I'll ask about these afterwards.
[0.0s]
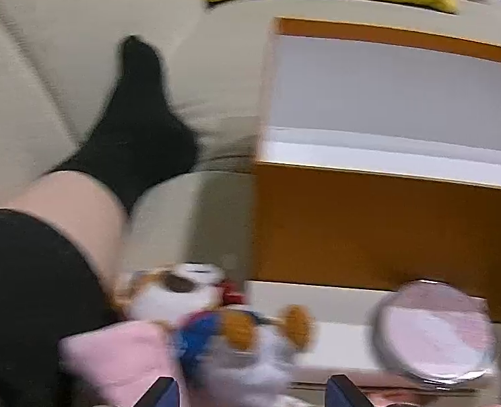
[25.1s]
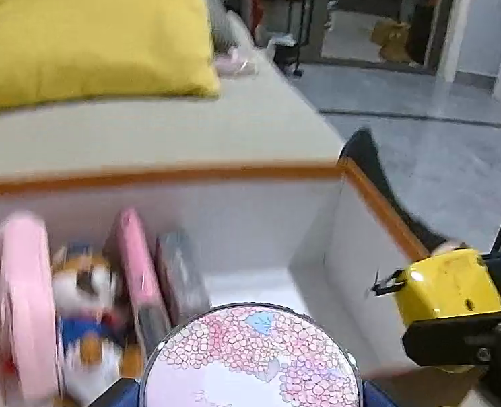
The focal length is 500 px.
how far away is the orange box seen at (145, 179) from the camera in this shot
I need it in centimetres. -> approximately 37.3 centimetres
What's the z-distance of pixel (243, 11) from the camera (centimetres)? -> approximately 176.8 centimetres
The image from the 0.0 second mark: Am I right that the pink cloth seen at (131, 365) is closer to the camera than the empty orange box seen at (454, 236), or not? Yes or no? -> yes
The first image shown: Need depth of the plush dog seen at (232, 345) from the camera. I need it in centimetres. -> approximately 20.2 centimetres
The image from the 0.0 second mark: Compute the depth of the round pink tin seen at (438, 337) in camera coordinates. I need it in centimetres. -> approximately 26.1 centimetres
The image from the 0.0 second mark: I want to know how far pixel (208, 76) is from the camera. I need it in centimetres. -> approximately 60.9 centimetres
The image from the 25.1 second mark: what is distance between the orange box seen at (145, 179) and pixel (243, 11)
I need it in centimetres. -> approximately 155.7 centimetres
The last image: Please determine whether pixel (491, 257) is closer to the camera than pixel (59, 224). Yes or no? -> yes
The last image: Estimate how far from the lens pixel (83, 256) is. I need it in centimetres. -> approximately 36.8 centimetres
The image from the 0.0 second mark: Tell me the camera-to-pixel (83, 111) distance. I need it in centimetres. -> approximately 47.3 centimetres
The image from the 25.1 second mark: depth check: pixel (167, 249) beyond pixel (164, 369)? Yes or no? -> yes
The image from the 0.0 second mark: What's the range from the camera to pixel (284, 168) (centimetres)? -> approximately 24.8 centimetres
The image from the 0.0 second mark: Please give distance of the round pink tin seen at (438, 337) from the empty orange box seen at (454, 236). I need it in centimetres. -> approximately 5.7 centimetres
